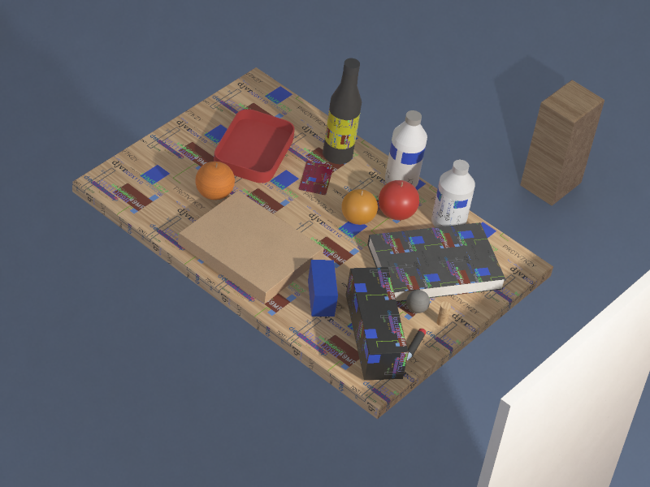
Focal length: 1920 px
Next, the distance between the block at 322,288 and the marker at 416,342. 0.19 metres.
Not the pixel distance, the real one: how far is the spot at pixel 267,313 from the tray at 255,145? 0.44 metres.
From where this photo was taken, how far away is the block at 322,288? 3.43 metres.
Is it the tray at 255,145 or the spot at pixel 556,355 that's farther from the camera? The tray at 255,145.
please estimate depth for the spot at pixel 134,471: 4.34 metres.
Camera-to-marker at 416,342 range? 3.42 metres.
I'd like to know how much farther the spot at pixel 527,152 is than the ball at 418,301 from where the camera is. 1.80 metres.
